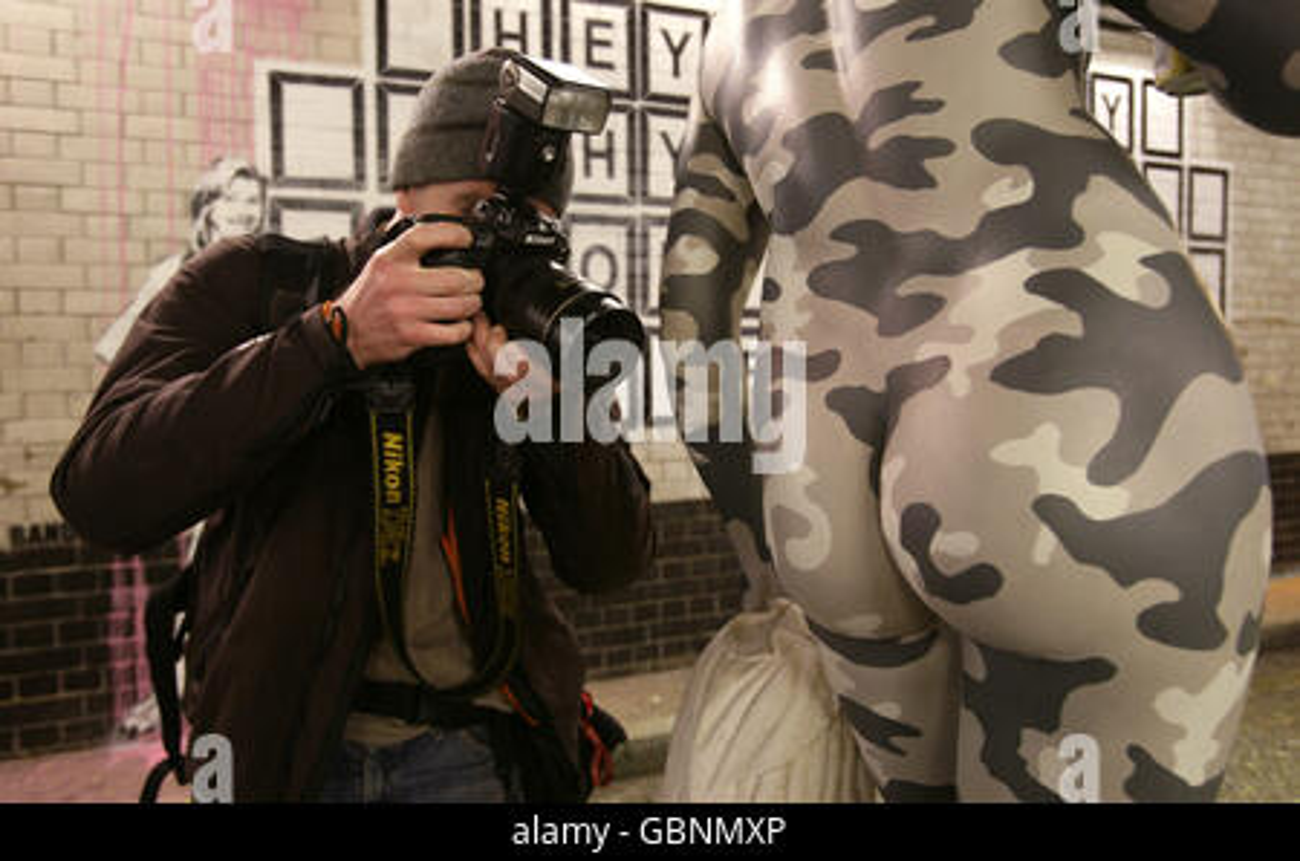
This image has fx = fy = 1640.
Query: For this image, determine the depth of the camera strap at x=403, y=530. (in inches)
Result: Roughly 66.8 in.
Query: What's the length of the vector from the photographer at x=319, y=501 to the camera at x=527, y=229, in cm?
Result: Somewhere around 35.9 cm.
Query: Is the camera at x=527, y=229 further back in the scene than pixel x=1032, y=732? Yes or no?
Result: yes
